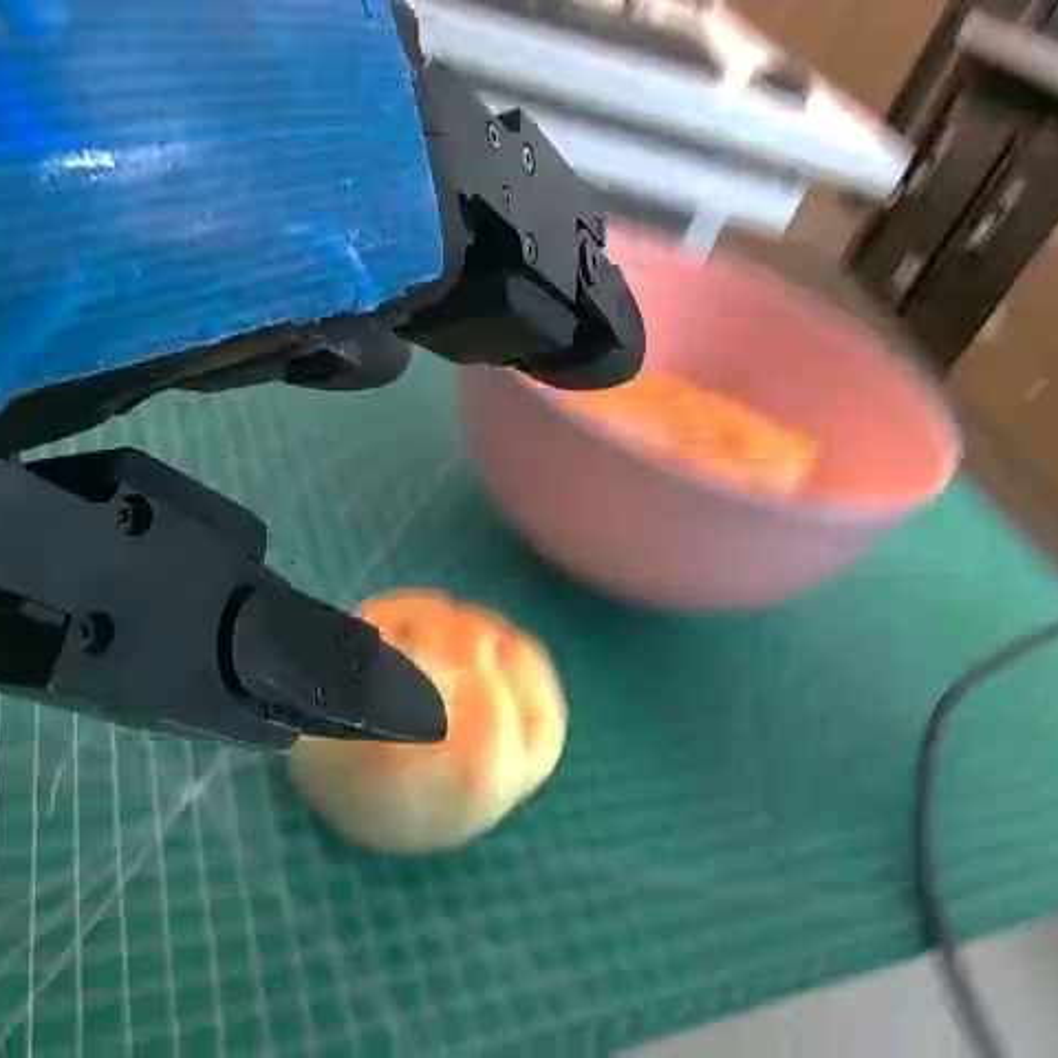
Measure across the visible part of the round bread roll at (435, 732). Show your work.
Actual span ≈ 7.0 cm
Opposite edges: (379, 849), (493, 613)
Apparent span = √((493 - 379)² + (849 - 613)²) = 262 px
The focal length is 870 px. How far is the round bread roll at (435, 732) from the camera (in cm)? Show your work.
Depth = focal length · actual span / apparent span = 870 · 7.0 / 262 = 23.2 cm
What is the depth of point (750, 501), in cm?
25.1
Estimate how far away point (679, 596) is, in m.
0.30
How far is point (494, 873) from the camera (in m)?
0.24
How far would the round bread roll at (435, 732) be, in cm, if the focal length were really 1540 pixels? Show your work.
Depth = focal length · actual span / apparent span = 1540 · 7.0 / 262 = 41.1 cm
